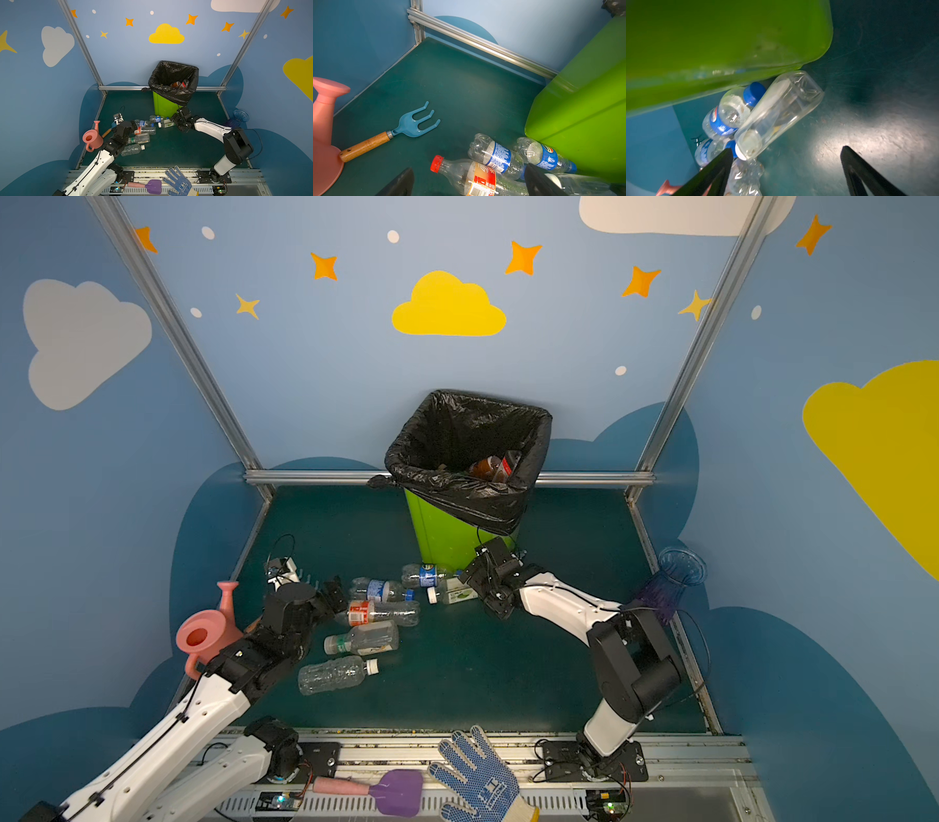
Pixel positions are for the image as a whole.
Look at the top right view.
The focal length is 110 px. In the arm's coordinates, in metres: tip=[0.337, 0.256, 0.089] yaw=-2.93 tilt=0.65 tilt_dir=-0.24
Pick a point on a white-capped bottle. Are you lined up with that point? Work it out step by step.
White-capped bottle: pixel (778, 115)
Where the gripper would land if it went straight down: (811, 120)
Error right in the picture ≈ -0.016 m
Error up in the picture ≈ 0.023 m
Picture right, in the arm's axes = (cos(yaw), sin(yaw)) = (cos(-2.93), sin(-2.93)) = (-0.978, -0.210)
Picture up, in the arm's axes = (-sin(yaw), cos(yaw)) = (0.210, -0.978)
Move = error right · picture right + error up · picture up = -0.016 · (-0.978, -0.210) + 0.023 · (0.210, -0.978) = (0.020, -0.019) m
Goal = tip + move = (0.337, 0.256) + (0.020, -0.019) = (0.357, 0.237) m
Distance to move = √(0.020² + (-0.019)²) = 0.028 m
Lined up (within 0.02 m)? 0.028 ≥ 0.02, so no
